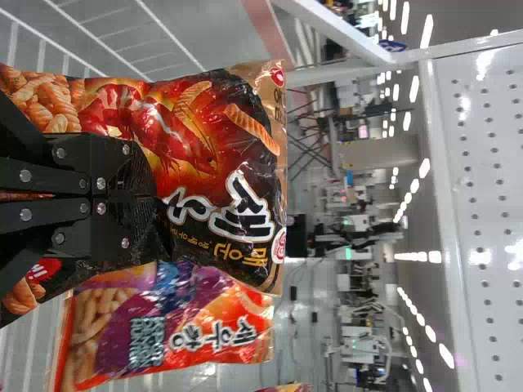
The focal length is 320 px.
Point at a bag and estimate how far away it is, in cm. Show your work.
Position in the image: (153, 318)
Edges: (56, 335), (271, 302)
Size in pixels = √((271 - 56)² + (335 - 302)²) = 218 px
Real size ≈ 21.0 cm
Depth = focal length × real size / size in pixels = 320 × 21.0 / 218 = 30.8 cm
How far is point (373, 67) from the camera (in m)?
0.366
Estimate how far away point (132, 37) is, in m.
0.331
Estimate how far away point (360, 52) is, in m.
0.340
